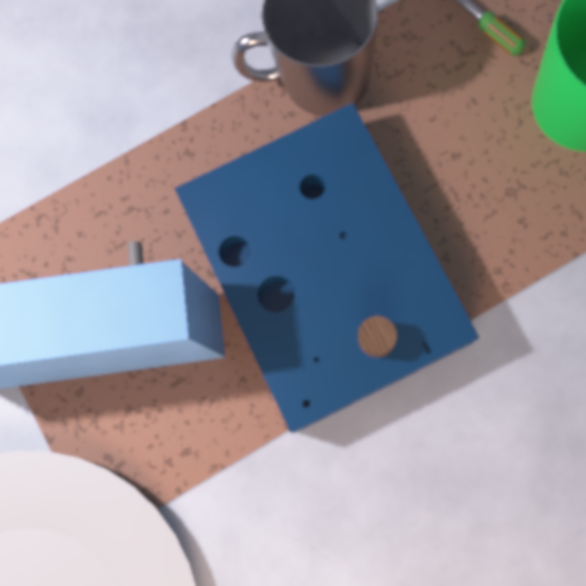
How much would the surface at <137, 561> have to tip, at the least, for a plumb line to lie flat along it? About 78 deg
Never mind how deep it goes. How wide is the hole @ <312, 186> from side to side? About 19 millimetres
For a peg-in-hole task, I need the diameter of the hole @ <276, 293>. About 27 millimetres
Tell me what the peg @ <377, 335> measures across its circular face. About 25 millimetres
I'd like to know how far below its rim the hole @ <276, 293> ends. About 16 millimetres
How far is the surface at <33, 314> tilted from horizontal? About 0 deg
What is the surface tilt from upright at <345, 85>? About 3 deg
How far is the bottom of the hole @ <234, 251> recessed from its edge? About 17 millimetres
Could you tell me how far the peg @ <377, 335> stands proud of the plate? About 20 millimetres
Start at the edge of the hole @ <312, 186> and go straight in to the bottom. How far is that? About 22 millimetres
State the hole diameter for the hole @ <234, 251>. About 23 millimetres
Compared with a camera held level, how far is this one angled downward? About 77 deg
